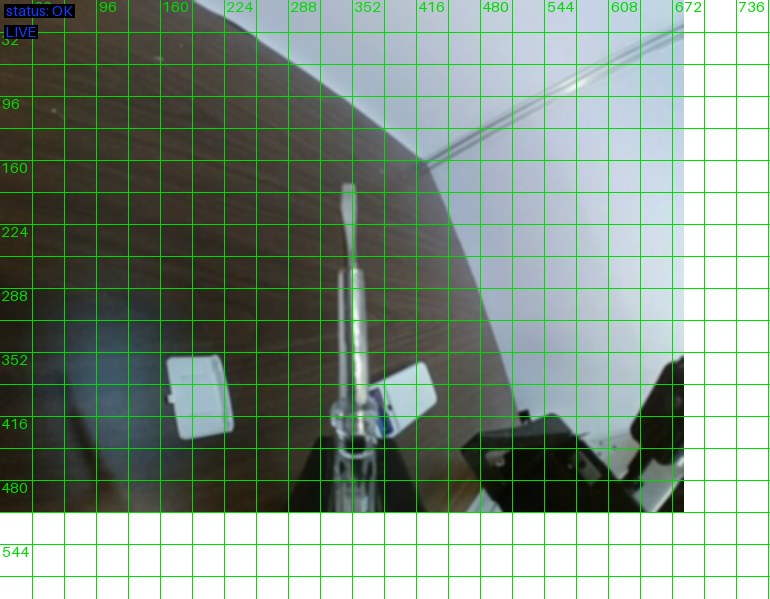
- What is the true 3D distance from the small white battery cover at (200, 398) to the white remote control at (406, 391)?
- The distance separating the small white battery cover at (200, 398) and the white remote control at (406, 391) is roughly 0.221m.
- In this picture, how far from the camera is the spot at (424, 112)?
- The range from the camera to the spot at (424, 112) is 0.780m.
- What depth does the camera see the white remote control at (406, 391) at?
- Seen from the camera, the white remote control at (406, 391) lies at a depth of 0.350m.
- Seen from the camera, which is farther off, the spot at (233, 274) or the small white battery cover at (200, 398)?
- Of the spot at (233, 274) and the small white battery cover at (200, 398), the one with the larger depth is the spot at (233, 274).
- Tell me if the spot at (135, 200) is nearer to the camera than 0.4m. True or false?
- True.
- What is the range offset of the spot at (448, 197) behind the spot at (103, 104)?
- The spot at (448, 197) is farther from the camera than the spot at (103, 104) by 0.734m.
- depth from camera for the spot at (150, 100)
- The spot at (150, 100) sits 0.251m from the camera.
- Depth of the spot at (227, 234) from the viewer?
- The range from the camera to the spot at (227, 234) is 0.271m.
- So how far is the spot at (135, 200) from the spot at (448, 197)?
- Straight-line distance, the spot at (135, 200) to the spot at (448, 197): 0.852m.
